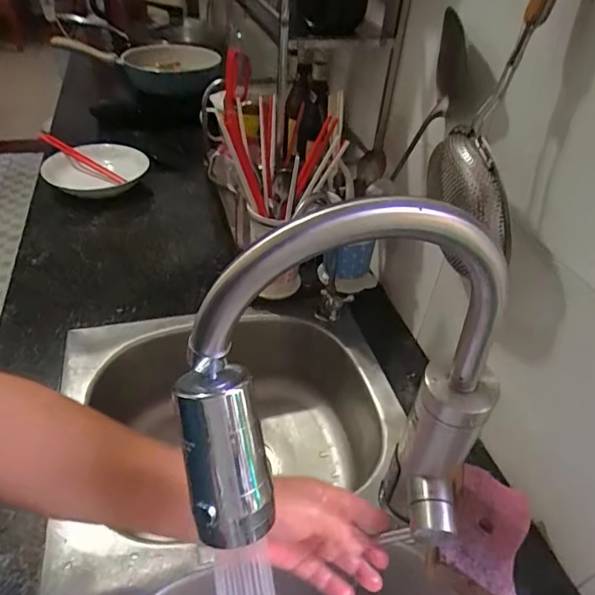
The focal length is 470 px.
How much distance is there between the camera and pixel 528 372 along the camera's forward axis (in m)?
0.486

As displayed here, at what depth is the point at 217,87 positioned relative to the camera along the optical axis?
1.093 m

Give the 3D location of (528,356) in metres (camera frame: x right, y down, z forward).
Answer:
(0.236, 0.060, 0.480)

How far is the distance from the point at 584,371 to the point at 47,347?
2.181ft

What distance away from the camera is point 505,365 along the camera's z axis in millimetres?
502

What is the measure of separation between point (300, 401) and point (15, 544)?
417 millimetres

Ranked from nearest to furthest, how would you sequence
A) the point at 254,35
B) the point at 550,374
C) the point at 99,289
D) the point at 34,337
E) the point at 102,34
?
the point at 550,374, the point at 34,337, the point at 99,289, the point at 254,35, the point at 102,34

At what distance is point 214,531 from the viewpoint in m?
0.275

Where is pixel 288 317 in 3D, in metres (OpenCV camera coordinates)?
(-0.014, 0.029, 0.702)

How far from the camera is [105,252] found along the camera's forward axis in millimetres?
837

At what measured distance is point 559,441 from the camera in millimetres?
473

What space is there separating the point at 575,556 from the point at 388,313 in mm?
386

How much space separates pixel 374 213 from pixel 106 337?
0.526 meters

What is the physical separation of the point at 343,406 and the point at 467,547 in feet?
1.041

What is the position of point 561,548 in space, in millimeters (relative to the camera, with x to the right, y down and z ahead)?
(261, 248, 465)

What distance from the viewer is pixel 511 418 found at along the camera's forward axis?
516 millimetres

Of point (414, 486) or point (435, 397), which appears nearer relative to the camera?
point (435, 397)

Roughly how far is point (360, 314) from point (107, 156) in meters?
0.683

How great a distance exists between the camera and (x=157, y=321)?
2.197 feet

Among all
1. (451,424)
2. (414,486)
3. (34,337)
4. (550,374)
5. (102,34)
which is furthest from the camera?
(102,34)

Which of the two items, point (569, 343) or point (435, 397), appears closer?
point (435, 397)

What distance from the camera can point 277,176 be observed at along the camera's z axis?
2.174ft
